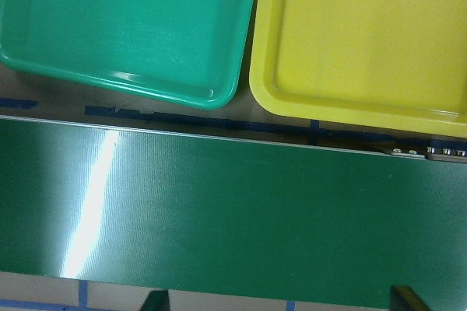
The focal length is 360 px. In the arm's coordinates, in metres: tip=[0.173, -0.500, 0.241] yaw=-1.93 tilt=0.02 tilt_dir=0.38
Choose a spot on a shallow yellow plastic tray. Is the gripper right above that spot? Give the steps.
Shallow yellow plastic tray: pixel (373, 49)
Going straight down, the gripper lands at: (266, 209)
Gap right in the picture ≈ 0.115 m
Gap up in the picture ≈ 0.154 m
Picture right, in the arm's axes = (cos(yaw), sin(yaw)) = (cos(-1.93), sin(-1.93)) = (-0.352, -0.936)
Picture up, in the arm's axes = (-sin(yaw), cos(yaw)) = (0.936, -0.352)
Move = gap right · picture right + gap up · picture up = 0.115 · (-0.352, -0.936) + 0.154 · (0.936, -0.352) = (0.104, -0.162) m
Goal = tip + move = (0.173, -0.500) + (0.104, -0.162) = (0.277, -0.662) m
Distance to move = √(0.104² + (-0.162)²) = 0.193 m
Lined up (within 0.02 m)? 0.193 ≥ 0.02, so no
